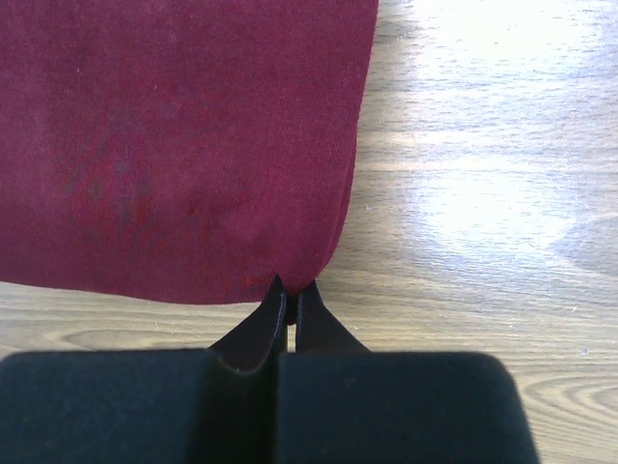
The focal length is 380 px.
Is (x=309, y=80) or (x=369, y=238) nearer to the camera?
(x=309, y=80)

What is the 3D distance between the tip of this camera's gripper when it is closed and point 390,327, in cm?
4.4

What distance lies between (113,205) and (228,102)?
0.200 feet

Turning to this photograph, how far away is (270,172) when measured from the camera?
0.425 feet

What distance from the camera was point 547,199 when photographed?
12.9cm

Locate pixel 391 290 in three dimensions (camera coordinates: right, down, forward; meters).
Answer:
(0.032, 0.022, 0.151)

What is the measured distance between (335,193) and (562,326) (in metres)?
0.10

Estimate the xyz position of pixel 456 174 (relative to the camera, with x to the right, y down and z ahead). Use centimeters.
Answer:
(5.0, -2.0, 13.0)

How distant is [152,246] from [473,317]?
0.429ft

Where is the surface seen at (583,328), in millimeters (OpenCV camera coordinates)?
(106, 37, 146)

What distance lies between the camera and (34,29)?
0.12 meters

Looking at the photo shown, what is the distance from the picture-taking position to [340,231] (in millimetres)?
138

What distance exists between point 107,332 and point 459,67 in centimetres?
18.6

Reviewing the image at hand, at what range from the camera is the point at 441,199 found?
134 mm

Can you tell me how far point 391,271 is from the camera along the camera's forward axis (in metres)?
0.15

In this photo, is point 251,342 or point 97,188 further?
point 97,188

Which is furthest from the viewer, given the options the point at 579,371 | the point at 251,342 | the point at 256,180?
the point at 579,371

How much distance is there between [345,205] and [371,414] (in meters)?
0.11

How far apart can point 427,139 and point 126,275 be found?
0.429 ft

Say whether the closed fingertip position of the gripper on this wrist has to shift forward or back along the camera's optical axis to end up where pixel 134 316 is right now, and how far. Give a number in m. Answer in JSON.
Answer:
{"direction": "forward", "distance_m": 0.025}

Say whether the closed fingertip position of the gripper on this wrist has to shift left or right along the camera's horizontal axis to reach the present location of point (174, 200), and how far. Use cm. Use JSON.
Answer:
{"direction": "left", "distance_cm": 4.4}

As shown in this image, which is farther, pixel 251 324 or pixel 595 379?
pixel 595 379

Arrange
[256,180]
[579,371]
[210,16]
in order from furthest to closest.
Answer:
1. [579,371]
2. [256,180]
3. [210,16]

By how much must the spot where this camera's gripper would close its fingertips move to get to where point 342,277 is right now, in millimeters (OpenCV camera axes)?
(18, -2, 2)

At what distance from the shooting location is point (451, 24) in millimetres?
113

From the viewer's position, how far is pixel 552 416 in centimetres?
16.4

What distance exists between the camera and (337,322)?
0.10 m
